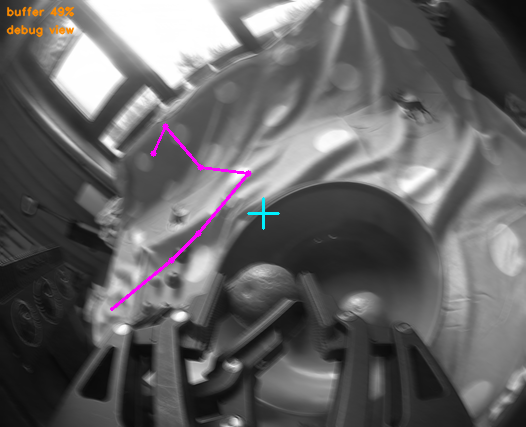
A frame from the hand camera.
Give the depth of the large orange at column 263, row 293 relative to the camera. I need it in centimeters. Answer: The large orange at column 263, row 293 sits about 10.4 cm away.
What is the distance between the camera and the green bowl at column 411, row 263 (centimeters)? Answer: About 14.7 cm.
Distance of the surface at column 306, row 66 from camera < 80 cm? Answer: Yes
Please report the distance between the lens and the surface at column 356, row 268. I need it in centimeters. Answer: The depth is 19.9 cm.
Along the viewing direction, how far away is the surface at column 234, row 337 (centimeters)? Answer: Roughly 17.5 cm from the viewpoint.
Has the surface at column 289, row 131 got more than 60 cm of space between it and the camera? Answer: No
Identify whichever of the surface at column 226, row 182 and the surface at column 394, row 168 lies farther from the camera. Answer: the surface at column 226, row 182
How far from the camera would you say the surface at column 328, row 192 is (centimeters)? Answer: 19.4 cm.
